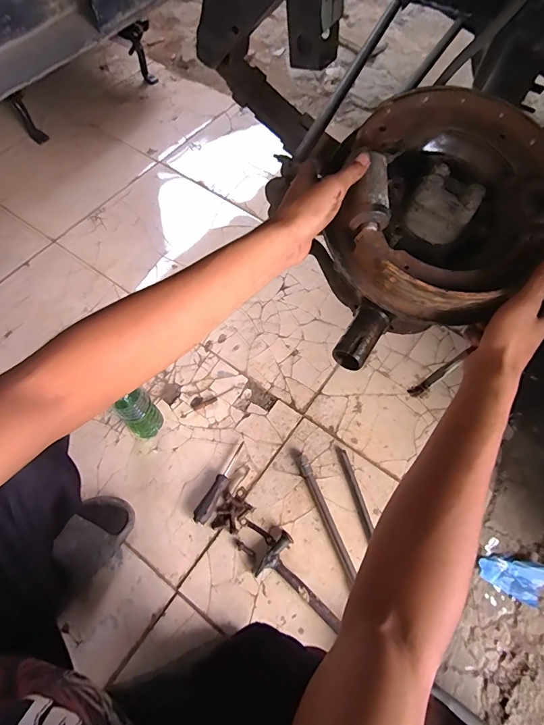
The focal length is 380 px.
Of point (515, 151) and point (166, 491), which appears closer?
point (515, 151)

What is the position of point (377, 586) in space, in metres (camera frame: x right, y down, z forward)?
(0.089, 0.190, 0.322)

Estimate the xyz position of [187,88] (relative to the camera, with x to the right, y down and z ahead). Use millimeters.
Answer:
(-279, -902, 1257)

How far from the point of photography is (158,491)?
0.731 metres

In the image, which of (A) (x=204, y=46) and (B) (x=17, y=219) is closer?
(A) (x=204, y=46)

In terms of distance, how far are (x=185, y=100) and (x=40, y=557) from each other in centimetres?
133.2

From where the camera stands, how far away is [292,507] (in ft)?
2.370

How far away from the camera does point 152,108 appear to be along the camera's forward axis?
1.189m

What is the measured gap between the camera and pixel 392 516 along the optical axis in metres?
0.357

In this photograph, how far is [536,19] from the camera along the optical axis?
0.399 metres

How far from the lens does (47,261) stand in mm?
927

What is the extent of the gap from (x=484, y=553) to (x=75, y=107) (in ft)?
5.046

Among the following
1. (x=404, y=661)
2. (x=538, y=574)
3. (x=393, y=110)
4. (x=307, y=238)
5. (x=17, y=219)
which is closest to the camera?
(x=404, y=661)

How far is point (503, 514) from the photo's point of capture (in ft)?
2.391

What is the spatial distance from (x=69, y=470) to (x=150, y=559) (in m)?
0.385

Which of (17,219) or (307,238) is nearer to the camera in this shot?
(307,238)

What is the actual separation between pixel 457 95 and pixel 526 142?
93 millimetres

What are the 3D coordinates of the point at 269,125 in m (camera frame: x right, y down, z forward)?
(-0.004, -0.404, 0.650)

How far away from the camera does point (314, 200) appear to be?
36.4 centimetres

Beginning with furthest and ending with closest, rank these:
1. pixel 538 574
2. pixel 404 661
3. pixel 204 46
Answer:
pixel 538 574 > pixel 204 46 > pixel 404 661

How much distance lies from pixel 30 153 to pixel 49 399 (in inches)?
43.71

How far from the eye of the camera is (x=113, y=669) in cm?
60.3

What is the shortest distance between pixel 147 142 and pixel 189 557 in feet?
3.627
